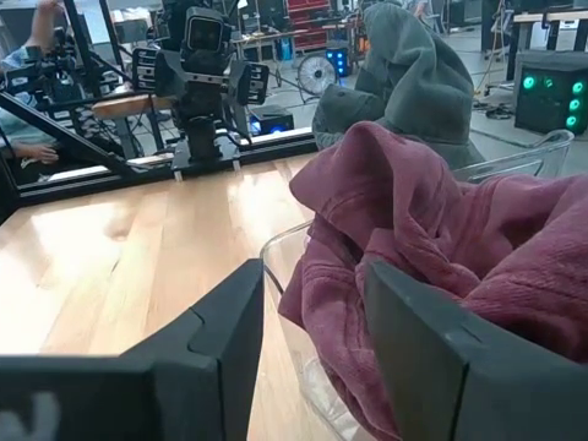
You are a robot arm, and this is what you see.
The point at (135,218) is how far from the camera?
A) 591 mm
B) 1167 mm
A)
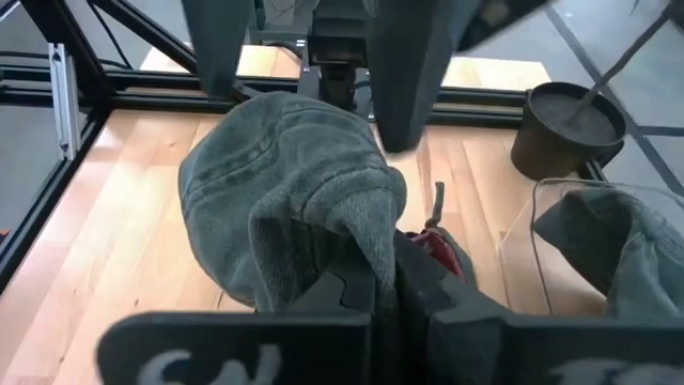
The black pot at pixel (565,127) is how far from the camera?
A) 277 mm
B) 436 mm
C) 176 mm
B)
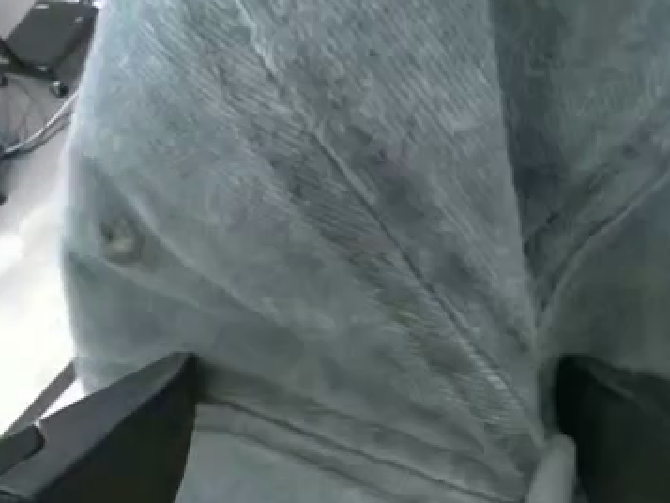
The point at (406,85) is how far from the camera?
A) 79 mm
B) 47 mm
A)
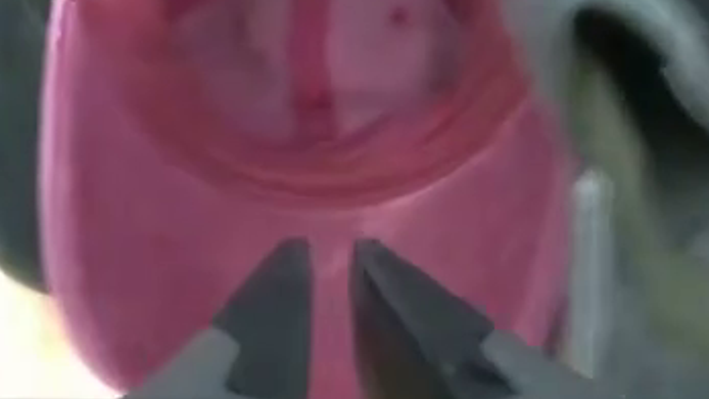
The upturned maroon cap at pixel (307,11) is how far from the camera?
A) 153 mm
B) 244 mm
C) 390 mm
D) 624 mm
B)
